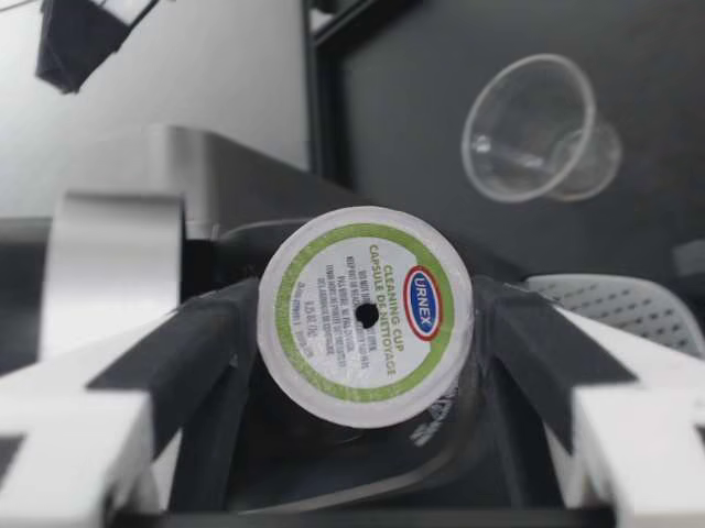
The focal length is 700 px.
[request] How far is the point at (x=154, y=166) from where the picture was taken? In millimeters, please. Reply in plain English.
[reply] The camera is 290 mm from the point at (x=154, y=166).
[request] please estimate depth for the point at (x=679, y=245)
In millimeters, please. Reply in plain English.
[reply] About 414 mm from the camera.
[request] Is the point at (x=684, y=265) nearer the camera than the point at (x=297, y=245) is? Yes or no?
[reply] no
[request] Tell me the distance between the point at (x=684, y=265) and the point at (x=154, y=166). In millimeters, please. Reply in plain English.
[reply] Around 300 mm, point to point.
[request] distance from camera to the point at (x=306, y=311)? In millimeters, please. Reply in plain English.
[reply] It's about 129 mm away.
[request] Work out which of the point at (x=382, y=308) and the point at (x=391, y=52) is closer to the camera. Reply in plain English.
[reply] It's the point at (x=382, y=308).
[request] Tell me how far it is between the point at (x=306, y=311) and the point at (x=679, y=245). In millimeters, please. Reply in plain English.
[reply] Around 345 mm.
